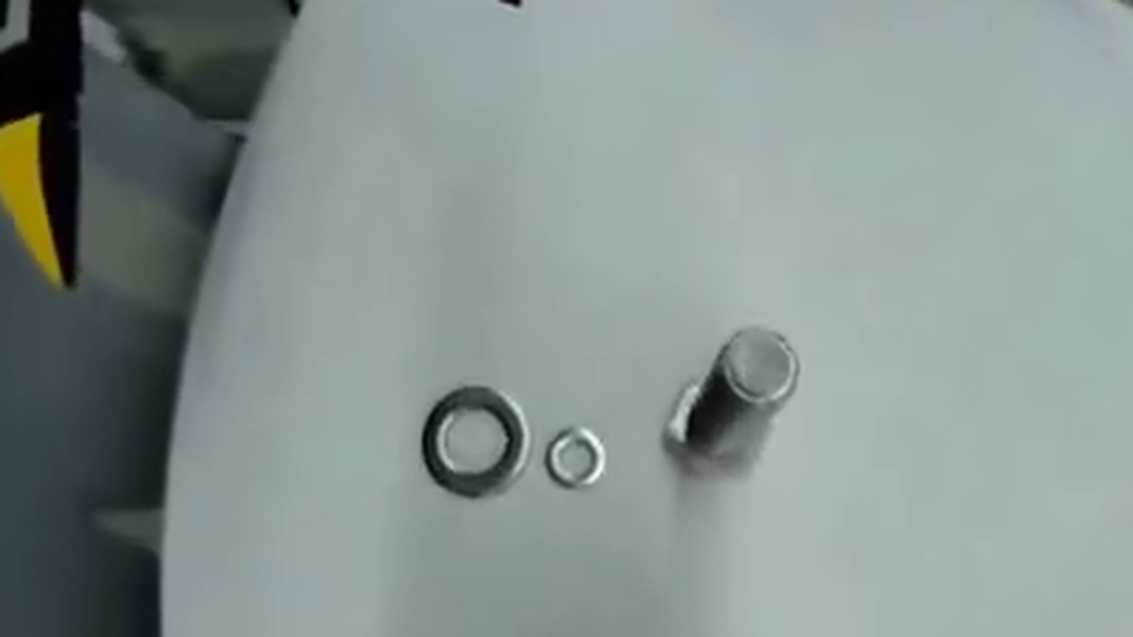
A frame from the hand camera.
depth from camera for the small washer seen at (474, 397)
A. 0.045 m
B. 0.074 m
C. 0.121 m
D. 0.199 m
D
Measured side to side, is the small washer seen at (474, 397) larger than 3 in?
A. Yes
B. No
B
